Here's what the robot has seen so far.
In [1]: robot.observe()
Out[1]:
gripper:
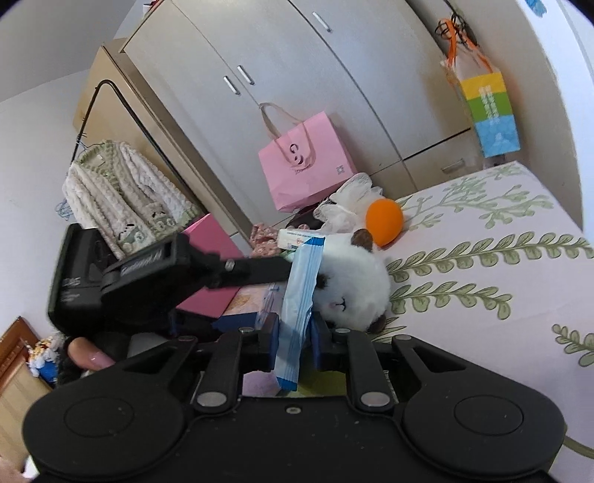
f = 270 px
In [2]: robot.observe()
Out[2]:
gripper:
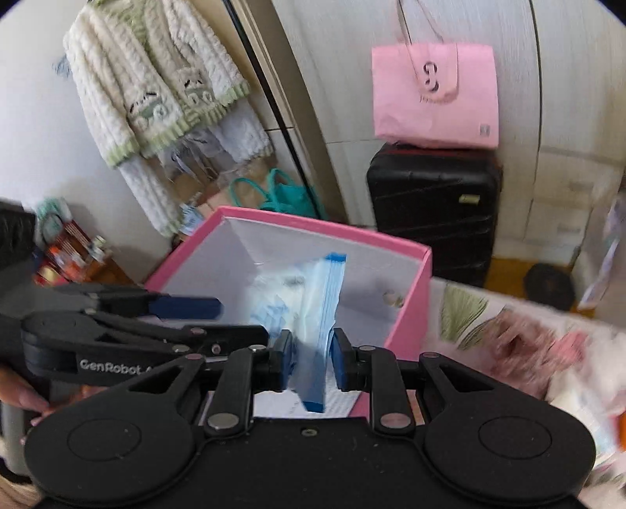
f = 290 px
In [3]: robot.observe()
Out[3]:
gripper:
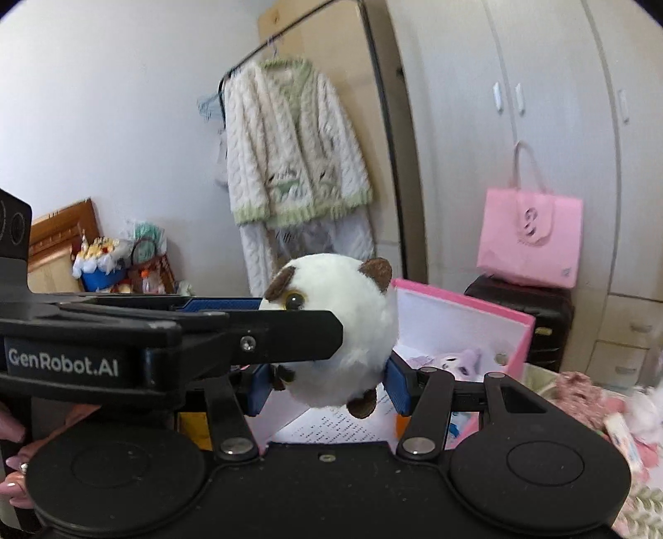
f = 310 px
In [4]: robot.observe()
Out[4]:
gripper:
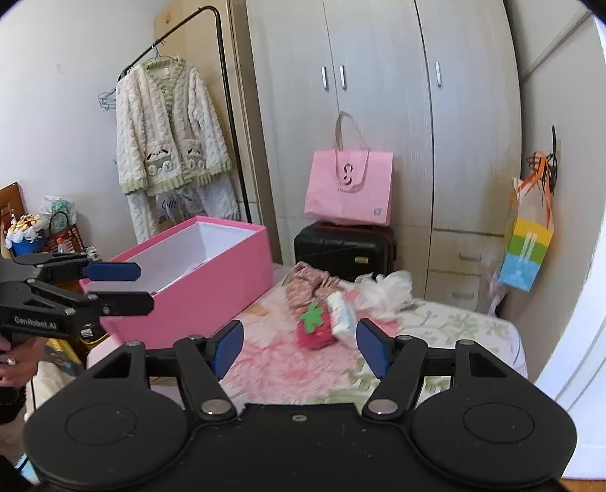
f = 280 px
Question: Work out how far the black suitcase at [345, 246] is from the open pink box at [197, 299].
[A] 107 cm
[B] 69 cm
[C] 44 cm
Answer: B

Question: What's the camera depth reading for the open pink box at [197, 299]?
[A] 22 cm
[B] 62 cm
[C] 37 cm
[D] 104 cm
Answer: C

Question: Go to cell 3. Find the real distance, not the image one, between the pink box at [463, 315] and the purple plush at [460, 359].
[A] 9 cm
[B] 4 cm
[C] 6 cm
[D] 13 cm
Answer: C

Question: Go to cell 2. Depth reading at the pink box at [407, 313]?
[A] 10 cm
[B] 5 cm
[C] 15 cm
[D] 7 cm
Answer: C

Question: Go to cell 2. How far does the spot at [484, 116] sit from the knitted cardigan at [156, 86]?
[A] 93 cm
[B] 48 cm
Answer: A

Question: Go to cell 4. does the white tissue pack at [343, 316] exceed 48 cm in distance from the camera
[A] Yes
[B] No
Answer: B

